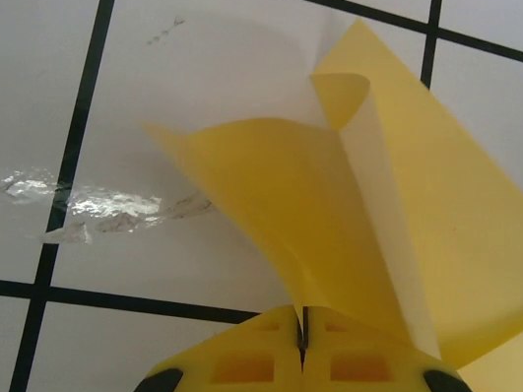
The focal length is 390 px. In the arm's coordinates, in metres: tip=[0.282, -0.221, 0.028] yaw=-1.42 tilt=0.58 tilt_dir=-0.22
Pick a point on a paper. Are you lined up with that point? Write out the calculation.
Paper: at (385, 219)
Where the gripper would land: (286, 306)
Error right in the picture ~ 0.031 m
Error up in the picture ~ 0.026 m
Picture right, in the arm's axes = (cos(yaw), sin(yaw)) = (cos(-1.42), sin(-1.42)) = (0.150, -0.989)
Picture up, in the arm's axes = (-sin(yaw), cos(yaw)) = (0.989, 0.150)
Move = error right * picture right + error up * picture up = 0.031 * (0.150, -0.989) + 0.026 * (0.989, 0.150) = (0.030, -0.027) m
Target = tip + move = (0.282, -0.221) + (0.030, -0.027) = (0.312, -0.248) m
Length of the move = sqrt(0.030**2 + (-0.027)**2) = 0.040 m
Lined up (within 0.02 m)? 0.040 >= 0.02, so no
